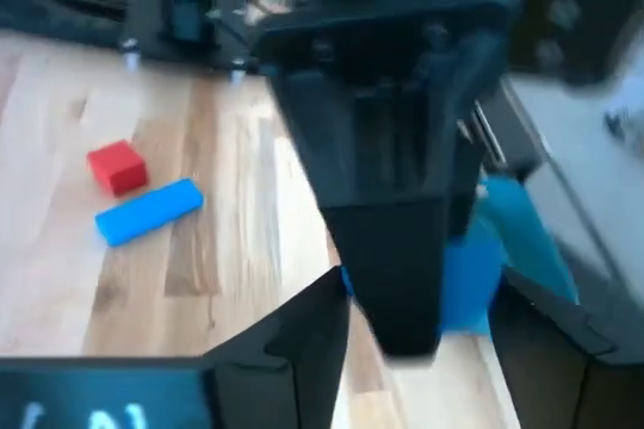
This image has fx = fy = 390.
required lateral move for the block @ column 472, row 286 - Right.
